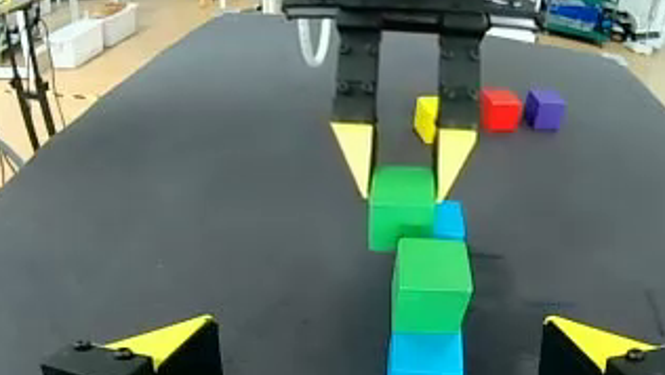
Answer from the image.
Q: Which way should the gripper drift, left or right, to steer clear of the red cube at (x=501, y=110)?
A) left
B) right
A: A) left
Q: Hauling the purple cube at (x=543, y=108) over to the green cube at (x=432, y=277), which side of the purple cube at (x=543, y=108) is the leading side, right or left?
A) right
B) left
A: B) left
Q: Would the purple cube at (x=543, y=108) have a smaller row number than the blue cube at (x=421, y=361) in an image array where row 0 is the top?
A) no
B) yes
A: B) yes
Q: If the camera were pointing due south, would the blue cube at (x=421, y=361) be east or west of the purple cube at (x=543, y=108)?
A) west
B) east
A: B) east
